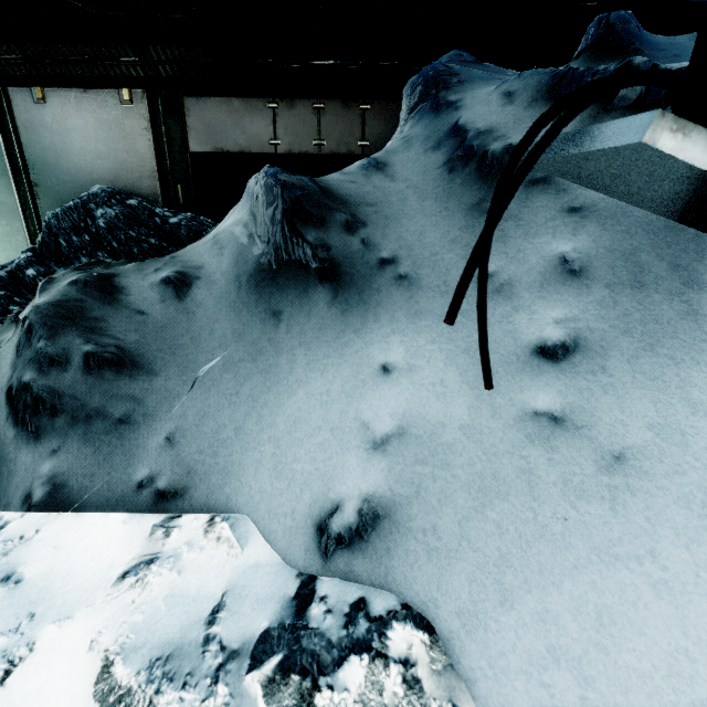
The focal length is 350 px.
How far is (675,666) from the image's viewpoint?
65 centimetres

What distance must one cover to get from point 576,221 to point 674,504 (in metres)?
0.99

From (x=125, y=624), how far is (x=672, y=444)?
56.4 inches

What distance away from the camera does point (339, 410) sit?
1.35 meters

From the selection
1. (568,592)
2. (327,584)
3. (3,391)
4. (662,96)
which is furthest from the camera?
(3,391)

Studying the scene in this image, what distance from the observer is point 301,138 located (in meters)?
4.22

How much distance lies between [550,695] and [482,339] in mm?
719

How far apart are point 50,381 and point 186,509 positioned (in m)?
1.03

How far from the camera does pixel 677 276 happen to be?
108 centimetres

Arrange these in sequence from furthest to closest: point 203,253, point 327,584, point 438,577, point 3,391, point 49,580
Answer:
point 203,253 → point 3,391 → point 49,580 → point 327,584 → point 438,577

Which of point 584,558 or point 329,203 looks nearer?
point 584,558

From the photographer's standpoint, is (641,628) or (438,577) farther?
(438,577)

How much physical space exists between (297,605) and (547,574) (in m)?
0.61

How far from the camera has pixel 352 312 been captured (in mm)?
1645

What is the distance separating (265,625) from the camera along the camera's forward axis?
0.86 metres

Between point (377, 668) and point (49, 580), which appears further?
point (49, 580)

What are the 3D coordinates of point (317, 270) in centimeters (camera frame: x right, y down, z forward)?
(-18, -43, 181)

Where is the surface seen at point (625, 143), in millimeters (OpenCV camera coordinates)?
(437, -337, 567)

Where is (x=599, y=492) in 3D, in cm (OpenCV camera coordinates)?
(60, 34, 86)

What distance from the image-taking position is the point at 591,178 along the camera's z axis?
0.78 metres

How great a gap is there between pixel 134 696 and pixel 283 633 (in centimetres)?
32

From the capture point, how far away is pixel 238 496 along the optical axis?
1305 millimetres

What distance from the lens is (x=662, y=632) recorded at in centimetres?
68
